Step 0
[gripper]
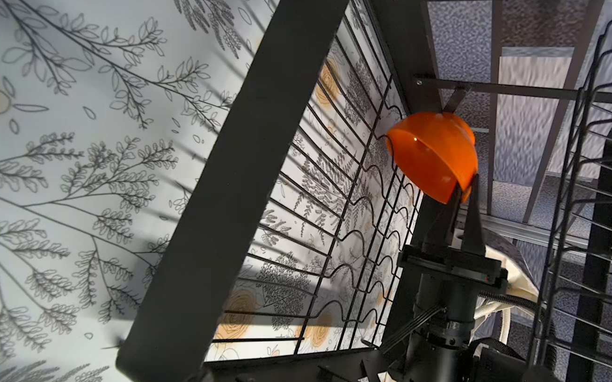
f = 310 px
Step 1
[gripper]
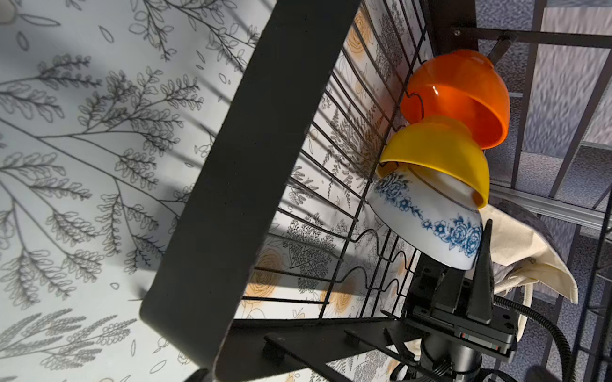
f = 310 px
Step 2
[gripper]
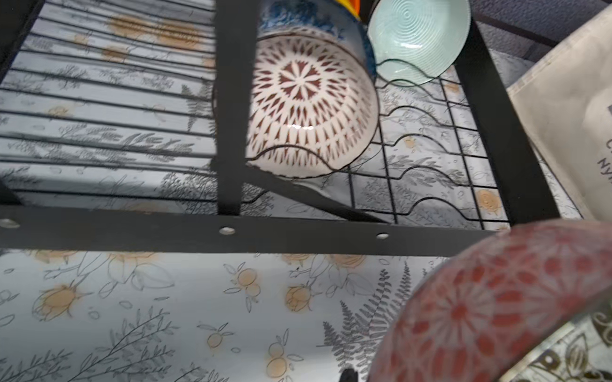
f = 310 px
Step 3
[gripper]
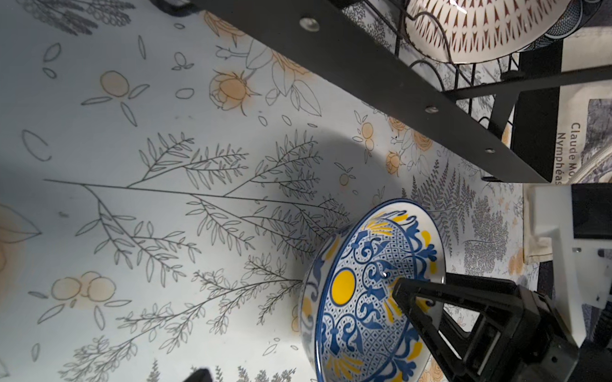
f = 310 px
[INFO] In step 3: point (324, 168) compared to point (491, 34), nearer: point (324, 168)
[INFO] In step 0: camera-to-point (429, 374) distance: 26.4 centimeters
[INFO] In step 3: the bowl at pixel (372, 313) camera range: 22.0 centimeters
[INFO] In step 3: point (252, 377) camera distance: 18.4 centimeters
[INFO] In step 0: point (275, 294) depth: 28.1 centimeters
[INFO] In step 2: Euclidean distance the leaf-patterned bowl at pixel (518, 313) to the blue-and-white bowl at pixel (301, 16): 19.8 centimeters
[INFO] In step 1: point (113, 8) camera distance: 13.6 centimeters
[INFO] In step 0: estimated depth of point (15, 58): 13.6 centimeters
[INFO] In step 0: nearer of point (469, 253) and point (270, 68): point (270, 68)
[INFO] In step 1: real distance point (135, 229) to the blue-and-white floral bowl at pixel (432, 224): 18.2 centimeters
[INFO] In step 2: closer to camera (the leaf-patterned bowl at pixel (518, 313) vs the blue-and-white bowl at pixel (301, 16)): the leaf-patterned bowl
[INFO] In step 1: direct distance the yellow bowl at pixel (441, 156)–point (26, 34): 22.9 centimeters
